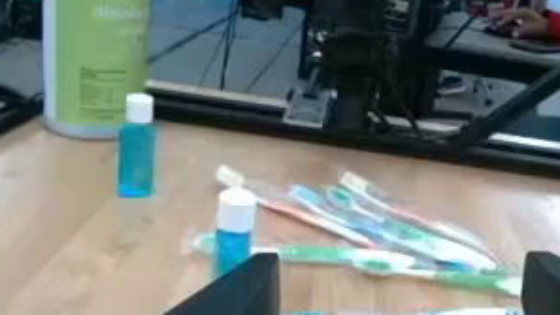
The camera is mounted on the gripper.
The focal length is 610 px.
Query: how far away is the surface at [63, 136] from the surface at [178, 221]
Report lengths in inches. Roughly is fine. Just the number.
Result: 9
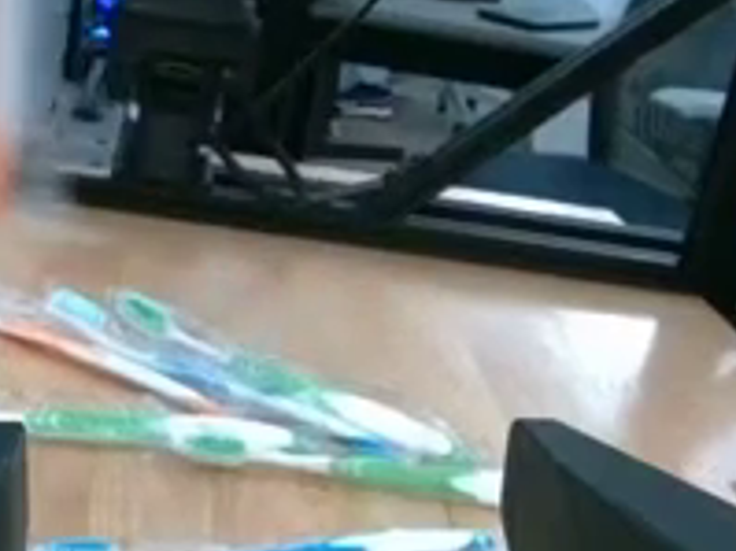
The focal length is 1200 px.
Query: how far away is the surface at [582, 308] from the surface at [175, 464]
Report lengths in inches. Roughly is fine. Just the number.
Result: 13
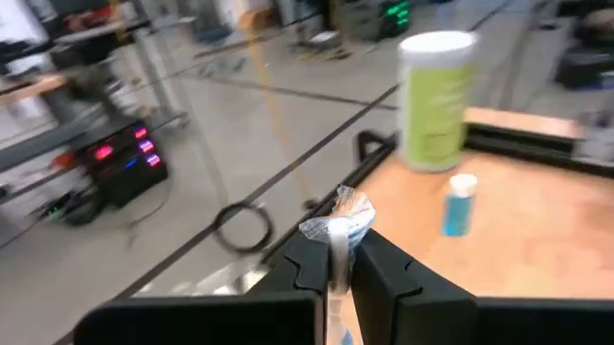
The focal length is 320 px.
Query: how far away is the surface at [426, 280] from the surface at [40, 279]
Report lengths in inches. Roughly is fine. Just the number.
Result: 90
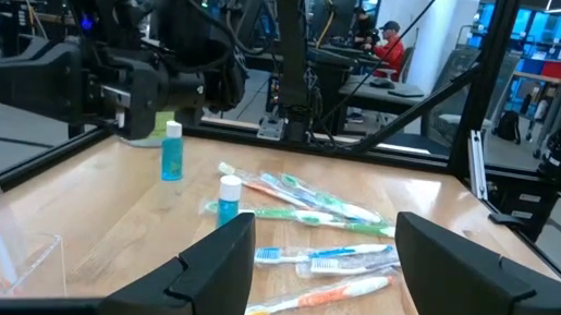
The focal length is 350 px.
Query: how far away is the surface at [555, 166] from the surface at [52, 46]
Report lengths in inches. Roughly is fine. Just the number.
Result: 36
